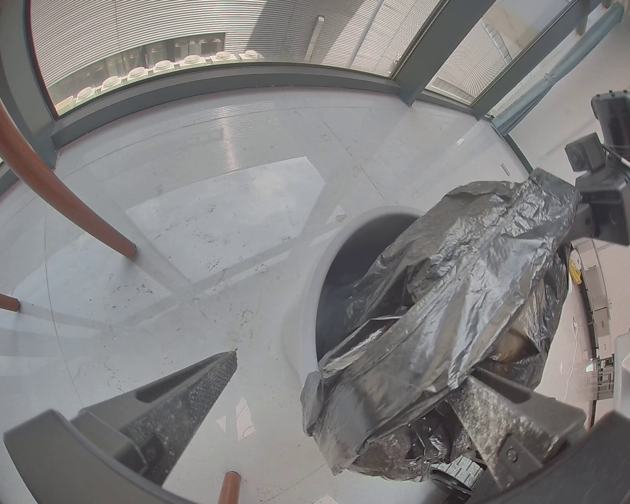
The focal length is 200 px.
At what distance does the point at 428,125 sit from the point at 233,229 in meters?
1.06

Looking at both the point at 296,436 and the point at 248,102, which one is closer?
the point at 296,436

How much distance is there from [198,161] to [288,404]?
51.4cm

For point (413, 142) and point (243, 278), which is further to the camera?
point (413, 142)

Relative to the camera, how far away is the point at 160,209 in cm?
34.2

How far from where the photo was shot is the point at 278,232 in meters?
0.40

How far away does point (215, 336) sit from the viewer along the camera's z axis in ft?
0.98

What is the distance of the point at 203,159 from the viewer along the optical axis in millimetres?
405

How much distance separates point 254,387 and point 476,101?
2.67m

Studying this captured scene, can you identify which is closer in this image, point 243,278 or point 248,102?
point 243,278

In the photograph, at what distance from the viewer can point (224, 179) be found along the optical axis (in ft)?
1.32

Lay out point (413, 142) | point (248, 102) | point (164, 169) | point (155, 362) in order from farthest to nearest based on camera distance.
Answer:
point (413, 142), point (248, 102), point (164, 169), point (155, 362)

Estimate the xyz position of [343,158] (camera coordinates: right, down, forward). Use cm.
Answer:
(7.8, -26.1, 53.7)

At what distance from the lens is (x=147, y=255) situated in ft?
1.01

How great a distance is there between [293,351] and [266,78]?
0.77 m

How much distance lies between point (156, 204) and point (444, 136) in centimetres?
125.5

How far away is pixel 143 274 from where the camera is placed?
298mm

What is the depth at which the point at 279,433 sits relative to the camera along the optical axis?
0.27 meters

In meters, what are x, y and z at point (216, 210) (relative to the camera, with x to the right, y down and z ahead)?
(-0.193, -0.082, 0.375)

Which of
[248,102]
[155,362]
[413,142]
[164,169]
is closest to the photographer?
[155,362]

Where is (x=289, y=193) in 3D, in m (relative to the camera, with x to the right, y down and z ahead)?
(-0.055, -0.128, 0.439)

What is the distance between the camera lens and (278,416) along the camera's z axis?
0.28 meters

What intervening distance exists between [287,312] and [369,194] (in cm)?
36.2
